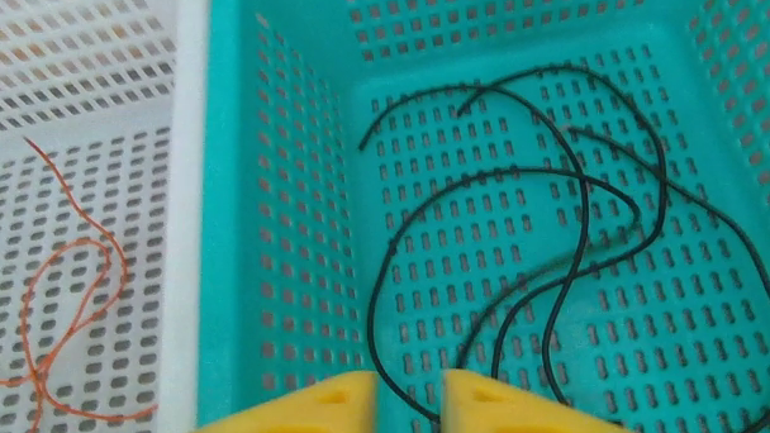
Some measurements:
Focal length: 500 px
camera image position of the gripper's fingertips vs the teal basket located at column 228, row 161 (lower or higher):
lower
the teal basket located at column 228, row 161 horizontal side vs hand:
left
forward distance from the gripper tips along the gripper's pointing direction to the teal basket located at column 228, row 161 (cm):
10.0
